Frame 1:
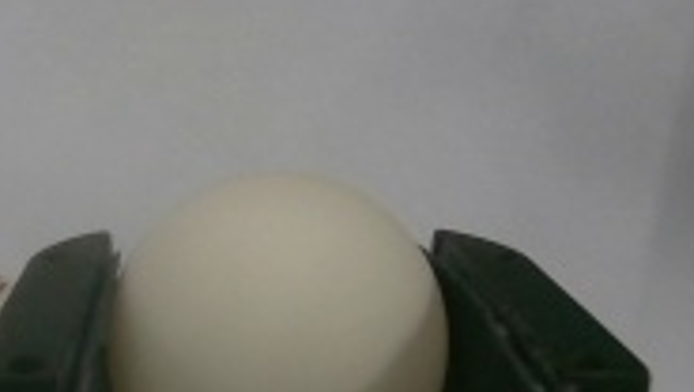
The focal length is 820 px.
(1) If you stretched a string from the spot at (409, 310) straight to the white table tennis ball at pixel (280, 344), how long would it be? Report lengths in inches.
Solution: 0.5 inches
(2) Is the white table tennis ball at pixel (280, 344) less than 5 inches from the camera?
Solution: yep
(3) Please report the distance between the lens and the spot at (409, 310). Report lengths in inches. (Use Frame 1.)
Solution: 3.0 inches
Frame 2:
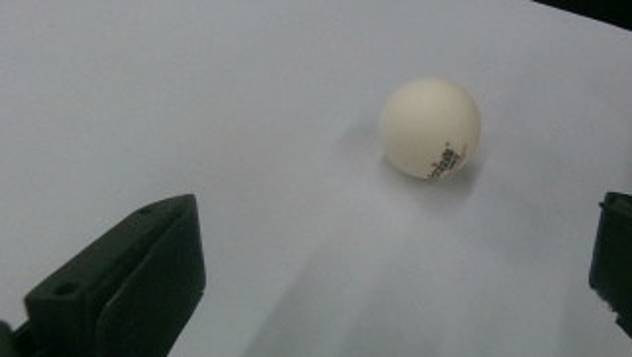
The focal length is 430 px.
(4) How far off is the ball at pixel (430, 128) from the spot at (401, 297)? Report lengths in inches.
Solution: 2.3 inches
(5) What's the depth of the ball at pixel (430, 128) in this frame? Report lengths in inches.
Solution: 5.8 inches
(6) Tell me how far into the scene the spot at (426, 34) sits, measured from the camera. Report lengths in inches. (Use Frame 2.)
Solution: 10.2 inches
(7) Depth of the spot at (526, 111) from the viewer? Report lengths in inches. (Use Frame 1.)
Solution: 10.4 inches
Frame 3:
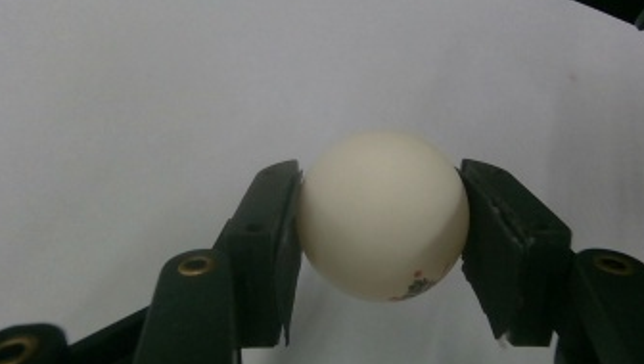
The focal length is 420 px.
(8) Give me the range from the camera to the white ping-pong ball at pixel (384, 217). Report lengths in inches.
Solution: 2.7 inches
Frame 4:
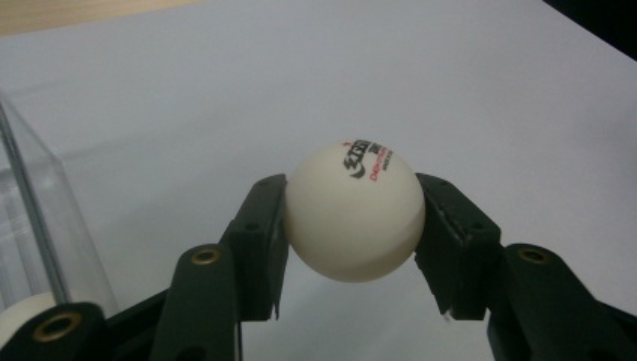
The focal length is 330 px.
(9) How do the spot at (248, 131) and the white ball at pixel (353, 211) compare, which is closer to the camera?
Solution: the white ball at pixel (353, 211)
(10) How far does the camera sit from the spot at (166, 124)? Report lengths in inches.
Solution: 8.6 inches
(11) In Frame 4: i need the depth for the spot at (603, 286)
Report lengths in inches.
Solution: 8.7 inches
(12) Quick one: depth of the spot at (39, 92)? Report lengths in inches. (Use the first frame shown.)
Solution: 7.7 inches
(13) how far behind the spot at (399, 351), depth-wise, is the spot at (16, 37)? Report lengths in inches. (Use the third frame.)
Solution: 1.8 inches
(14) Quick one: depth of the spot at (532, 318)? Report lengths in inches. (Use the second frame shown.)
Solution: 5.3 inches
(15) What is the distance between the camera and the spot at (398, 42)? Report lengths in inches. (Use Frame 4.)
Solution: 12.8 inches
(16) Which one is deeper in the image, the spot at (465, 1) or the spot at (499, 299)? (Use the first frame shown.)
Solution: the spot at (465, 1)
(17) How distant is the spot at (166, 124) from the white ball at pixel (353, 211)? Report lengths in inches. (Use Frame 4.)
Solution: 7.6 inches
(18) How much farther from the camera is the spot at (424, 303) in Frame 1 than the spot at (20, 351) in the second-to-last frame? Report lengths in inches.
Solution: 0.9 inches
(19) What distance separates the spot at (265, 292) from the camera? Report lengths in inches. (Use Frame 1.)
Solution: 2.7 inches
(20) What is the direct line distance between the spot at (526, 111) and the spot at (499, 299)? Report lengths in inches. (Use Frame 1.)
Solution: 7.6 inches
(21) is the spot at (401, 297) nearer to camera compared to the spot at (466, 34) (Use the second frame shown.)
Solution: yep
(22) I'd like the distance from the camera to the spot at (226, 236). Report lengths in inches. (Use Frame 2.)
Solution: 6.0 inches
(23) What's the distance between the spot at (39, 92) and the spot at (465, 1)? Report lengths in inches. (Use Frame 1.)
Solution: 6.0 inches
